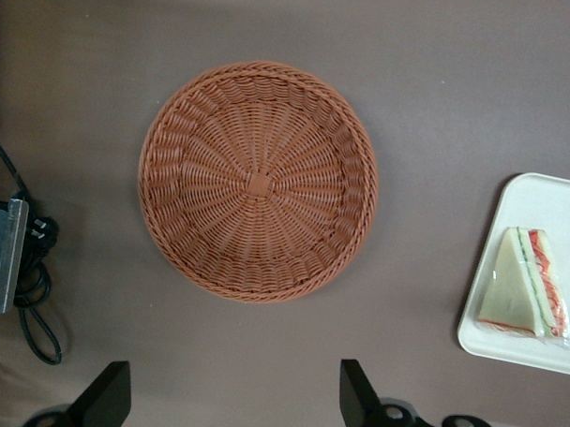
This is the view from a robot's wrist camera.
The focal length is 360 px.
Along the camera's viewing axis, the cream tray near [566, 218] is 483mm out.
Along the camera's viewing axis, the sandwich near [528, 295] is 424mm out.
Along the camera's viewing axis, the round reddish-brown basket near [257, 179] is 478mm out.
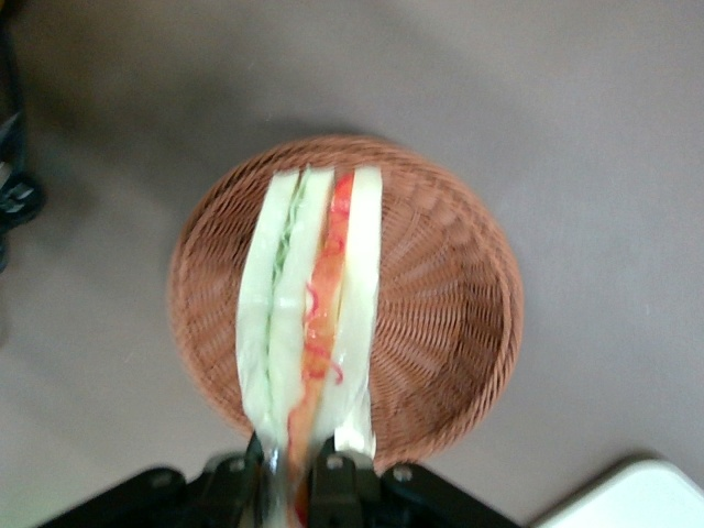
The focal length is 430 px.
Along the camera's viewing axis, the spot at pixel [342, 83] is 346mm out.
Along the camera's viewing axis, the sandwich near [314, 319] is 143mm out.
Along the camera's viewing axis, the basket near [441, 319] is 380mm out.
